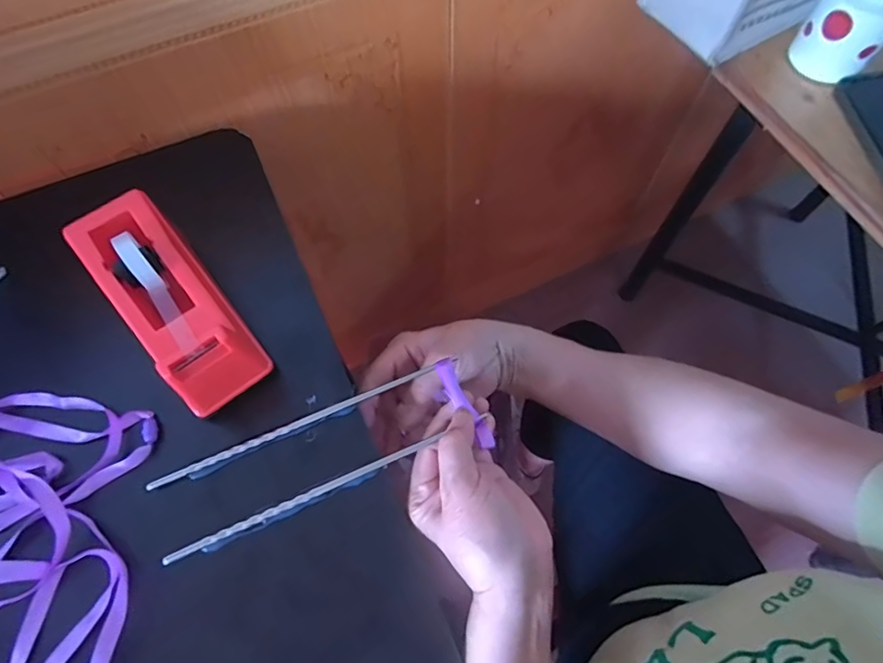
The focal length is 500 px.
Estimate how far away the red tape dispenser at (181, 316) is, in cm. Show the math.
Opposite edges: (97, 208), (233, 398)
True size: about 16.2 cm
Apparent size = sqrt((233 - 97)^2 + (398 - 208)^2) = 234 px
Depth = focal length * true size / apparent size = 500 * 16.2 / 234 = 34.6 cm
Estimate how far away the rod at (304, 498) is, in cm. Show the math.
Opposite edges: (163, 565), (436, 441)
True size: about 19.9 cm
Apparent size = sqrt((436 - 163)^2 + (565 - 441)^2) = 300 px
Depth = focal length * true size / apparent size = 500 * 19.9 / 300 = 33.2 cm
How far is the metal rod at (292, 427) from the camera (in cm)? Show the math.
Opposite edges: (149, 490), (434, 368)
True size: about 21.4 cm
Apparent size = sqrt((434 - 149)^2 + (490 - 368)^2) = 310 px
Depth = focal length * true size / apparent size = 500 * 21.4 / 310 = 34.5 cm
